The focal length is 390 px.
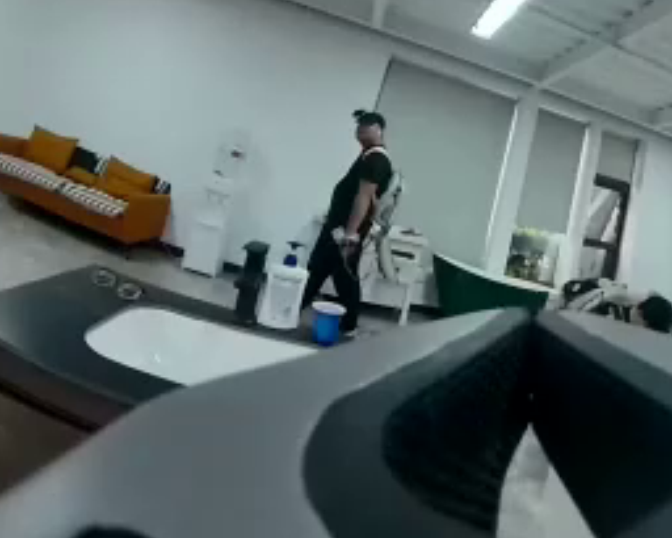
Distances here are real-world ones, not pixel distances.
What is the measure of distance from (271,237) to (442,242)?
1.745 metres

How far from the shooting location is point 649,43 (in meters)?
2.175

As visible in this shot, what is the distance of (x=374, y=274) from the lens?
12.123ft

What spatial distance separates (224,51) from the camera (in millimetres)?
3924

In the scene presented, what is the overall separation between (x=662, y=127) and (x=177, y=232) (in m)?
5.594

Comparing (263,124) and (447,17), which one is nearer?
(447,17)

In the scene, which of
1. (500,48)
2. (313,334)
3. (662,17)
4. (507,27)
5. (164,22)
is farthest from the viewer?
(164,22)

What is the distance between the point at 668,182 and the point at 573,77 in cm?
211.1

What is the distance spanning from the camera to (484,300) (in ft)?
11.538

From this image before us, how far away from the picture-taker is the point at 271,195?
4.185 metres

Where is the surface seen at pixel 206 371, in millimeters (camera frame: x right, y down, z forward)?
(-255, 200, 863)

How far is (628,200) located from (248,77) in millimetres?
4741

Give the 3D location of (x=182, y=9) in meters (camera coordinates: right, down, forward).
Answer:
(-1.828, -2.473, 3.841)

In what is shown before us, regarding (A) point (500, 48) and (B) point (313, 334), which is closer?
(B) point (313, 334)

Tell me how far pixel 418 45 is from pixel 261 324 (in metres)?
3.885

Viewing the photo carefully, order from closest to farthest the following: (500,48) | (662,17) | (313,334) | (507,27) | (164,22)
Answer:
(313,334) → (662,17) → (507,27) → (500,48) → (164,22)

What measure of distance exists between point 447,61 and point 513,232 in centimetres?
210.2

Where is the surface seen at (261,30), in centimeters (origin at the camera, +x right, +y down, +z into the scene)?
(-94.6, -233.1, 386.3)

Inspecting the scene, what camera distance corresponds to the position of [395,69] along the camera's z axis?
155.37 inches

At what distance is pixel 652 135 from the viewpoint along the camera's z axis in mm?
3750

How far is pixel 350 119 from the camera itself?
13.237ft

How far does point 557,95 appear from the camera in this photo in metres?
3.816

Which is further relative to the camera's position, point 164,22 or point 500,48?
point 164,22
